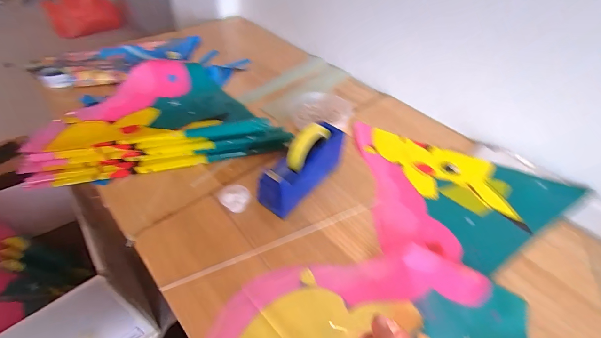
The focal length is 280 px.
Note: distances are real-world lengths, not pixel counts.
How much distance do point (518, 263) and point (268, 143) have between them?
1.772 ft

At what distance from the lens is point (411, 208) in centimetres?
58.1

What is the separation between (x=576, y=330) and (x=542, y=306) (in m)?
0.050

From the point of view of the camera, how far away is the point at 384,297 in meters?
0.446

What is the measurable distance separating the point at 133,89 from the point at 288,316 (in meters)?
0.693

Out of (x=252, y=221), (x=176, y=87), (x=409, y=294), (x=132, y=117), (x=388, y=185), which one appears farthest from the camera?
(x=176, y=87)

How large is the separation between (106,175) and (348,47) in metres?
1.584

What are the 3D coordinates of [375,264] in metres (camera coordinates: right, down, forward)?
(0.128, 0.164, 0.485)

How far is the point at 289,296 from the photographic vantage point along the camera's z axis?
1.444 ft

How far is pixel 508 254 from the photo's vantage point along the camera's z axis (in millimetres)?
527

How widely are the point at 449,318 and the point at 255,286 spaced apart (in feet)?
0.986

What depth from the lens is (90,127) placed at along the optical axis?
67.3 centimetres

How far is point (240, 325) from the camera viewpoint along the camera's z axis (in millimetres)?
412

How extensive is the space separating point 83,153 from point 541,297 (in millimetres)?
910

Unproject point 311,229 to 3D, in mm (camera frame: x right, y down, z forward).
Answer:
(20, 113, 530)

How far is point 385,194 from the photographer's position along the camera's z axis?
601 mm

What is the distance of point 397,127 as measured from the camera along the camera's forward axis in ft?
2.807

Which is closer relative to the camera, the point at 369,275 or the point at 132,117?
the point at 369,275

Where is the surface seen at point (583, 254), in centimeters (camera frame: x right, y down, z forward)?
(53.4, 16.1, 53.4)

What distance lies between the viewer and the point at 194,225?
526 millimetres

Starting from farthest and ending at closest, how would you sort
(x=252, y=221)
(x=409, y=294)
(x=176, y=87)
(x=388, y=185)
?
(x=176, y=87), (x=388, y=185), (x=252, y=221), (x=409, y=294)

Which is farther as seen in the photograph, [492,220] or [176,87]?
[176,87]
